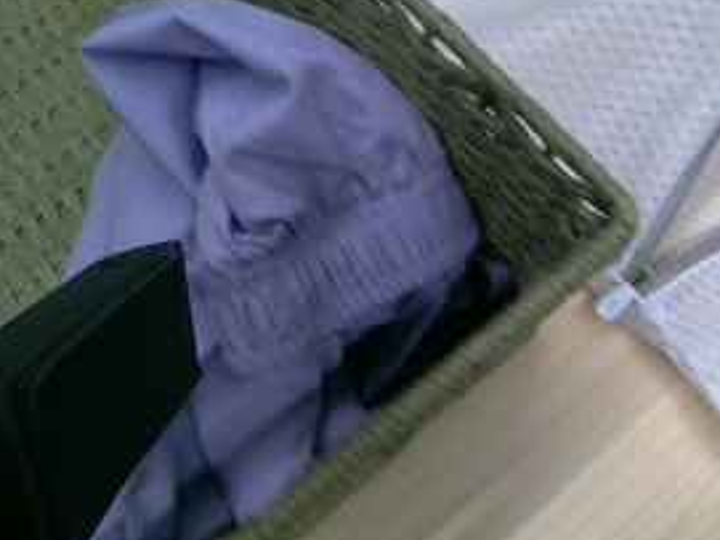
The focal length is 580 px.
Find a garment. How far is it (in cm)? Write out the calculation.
Position in the image: (269, 182)
Edges: (213, 532), (299, 24)
Span in the image = sqrt((299 - 213)**2 + (532 - 24)**2) = 515 px
True span ~ 17.2 cm
Distance from the camera = focal length * true span / span in the image = 580 * 17.2 / 515 = 19.4 cm
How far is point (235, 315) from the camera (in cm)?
18.6
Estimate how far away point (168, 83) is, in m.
0.178
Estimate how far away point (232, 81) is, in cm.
17.4
